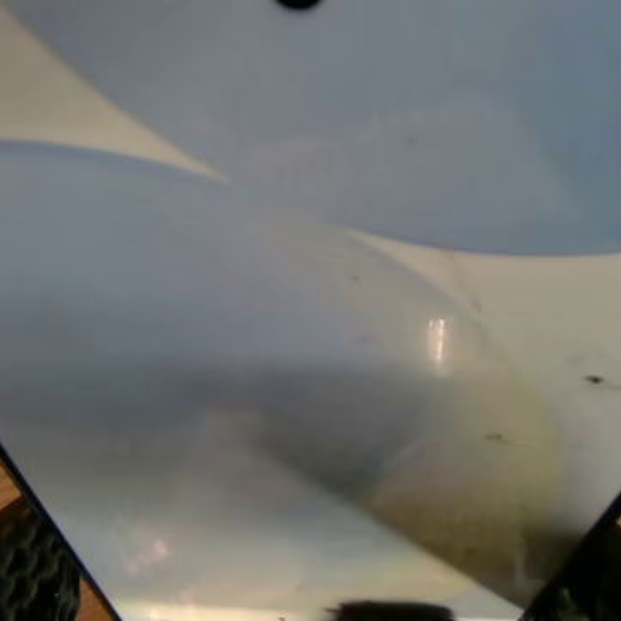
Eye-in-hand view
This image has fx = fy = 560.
**Figure out if the end effector must move up or down in its own image frame to point at the phone.**
up

**what's the side-to-side gap from the fingers to the phone
Answer in centimeters. Number only. Count right as positive.**
0.3

